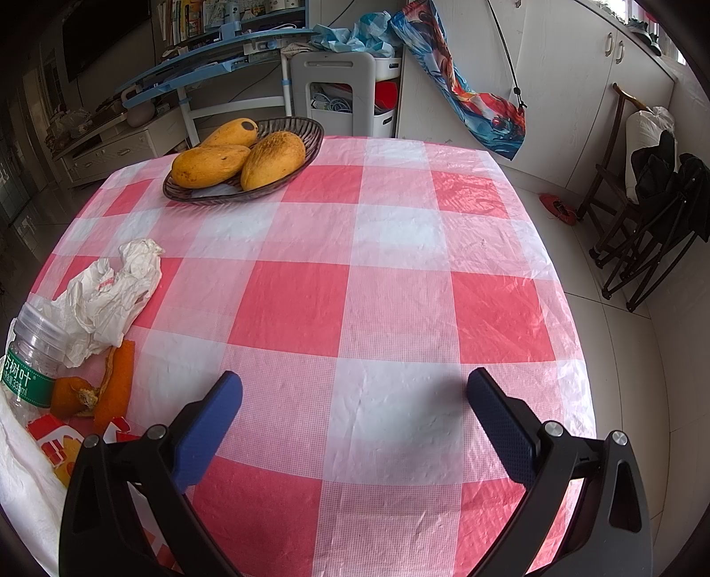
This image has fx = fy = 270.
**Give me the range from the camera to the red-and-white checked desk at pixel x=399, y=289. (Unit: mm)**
140mm.

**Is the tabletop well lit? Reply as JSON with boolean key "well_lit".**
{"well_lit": true}

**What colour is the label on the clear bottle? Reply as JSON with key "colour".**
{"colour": "green"}

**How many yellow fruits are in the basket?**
Three fruits

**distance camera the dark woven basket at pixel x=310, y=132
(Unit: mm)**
213mm.

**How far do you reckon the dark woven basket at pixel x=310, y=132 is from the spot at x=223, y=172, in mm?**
86mm.

